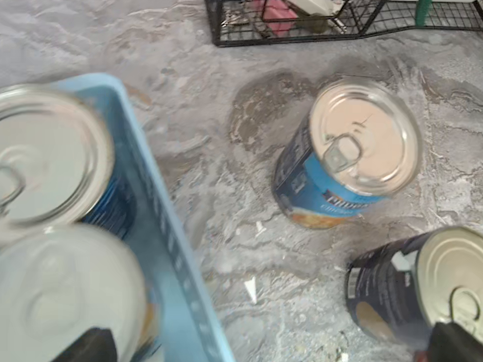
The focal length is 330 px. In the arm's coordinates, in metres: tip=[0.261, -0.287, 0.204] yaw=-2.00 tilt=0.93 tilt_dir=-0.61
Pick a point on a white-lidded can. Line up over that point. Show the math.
White-lidded can: at (20, 166)
Going straight down, the gripper lands at: (217, 320)
Offset right in the image: about -0.114 m
Offset up in the image: about 0.069 m
Image right, in the arm's axes = (cos(yaw), sin(yaw)) = (cos(-2.00), sin(-2.00)) = (-0.416, -0.909)
Image up, in the arm's axes = (-sin(yaw), cos(yaw)) = (0.909, -0.416)
Move = offset right * image right + offset up * image up = -0.114 * (-0.416, -0.909) + 0.069 * (0.909, -0.416) = (0.110, 0.075) m
New position = tip + move = (0.261, -0.287) + (0.110, 0.075) = (0.371, -0.212) m
Length of the move = sqrt(0.110^2 + 0.075^2) = 0.133 m
Already lined up (within 0.02 m)? 0.133 >= 0.02, so no
